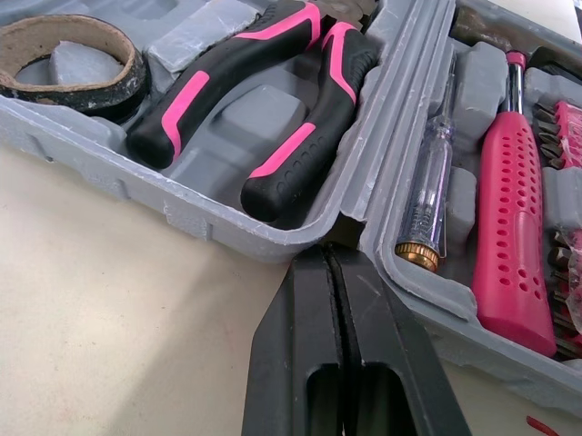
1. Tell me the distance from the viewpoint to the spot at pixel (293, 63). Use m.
0.141 m
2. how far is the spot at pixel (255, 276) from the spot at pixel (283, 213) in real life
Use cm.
2.1 cm
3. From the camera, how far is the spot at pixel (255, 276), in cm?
10.3 cm
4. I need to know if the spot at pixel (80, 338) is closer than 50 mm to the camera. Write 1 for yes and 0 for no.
0
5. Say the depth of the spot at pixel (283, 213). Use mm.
95 mm
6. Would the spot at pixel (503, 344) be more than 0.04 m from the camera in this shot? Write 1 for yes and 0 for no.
1
